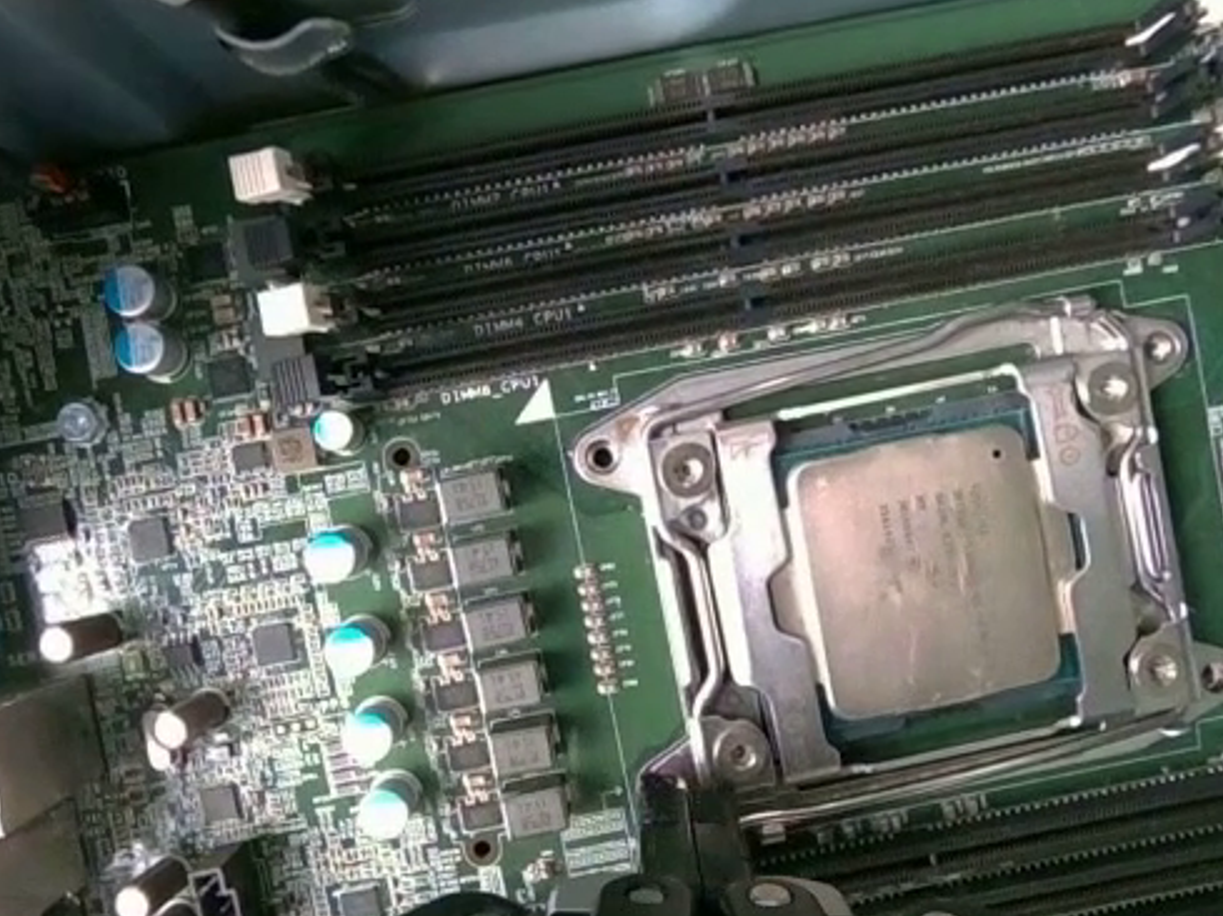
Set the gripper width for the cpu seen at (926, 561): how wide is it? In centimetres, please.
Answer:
about 4.2 centimeters
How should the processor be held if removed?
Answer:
by its edges, without touching the contacts underneath
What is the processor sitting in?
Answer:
a metal-framed socket on the green board
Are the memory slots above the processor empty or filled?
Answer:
empty
